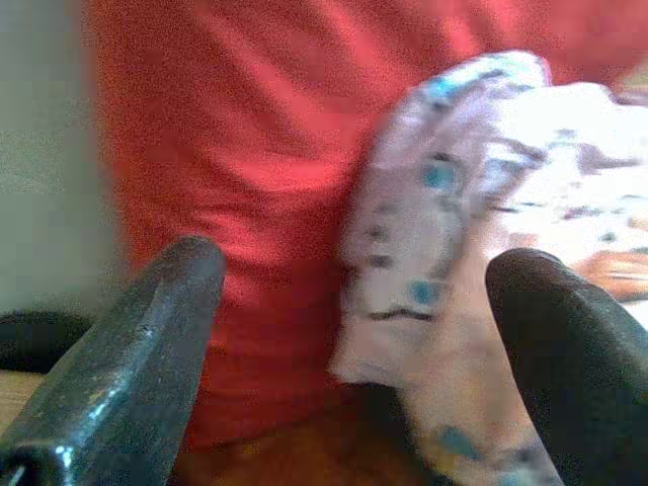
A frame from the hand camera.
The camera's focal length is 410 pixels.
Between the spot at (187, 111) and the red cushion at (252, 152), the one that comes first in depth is the spot at (187, 111).
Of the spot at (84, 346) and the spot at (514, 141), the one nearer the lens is the spot at (84, 346).
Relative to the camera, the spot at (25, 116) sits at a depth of 38.5 cm.
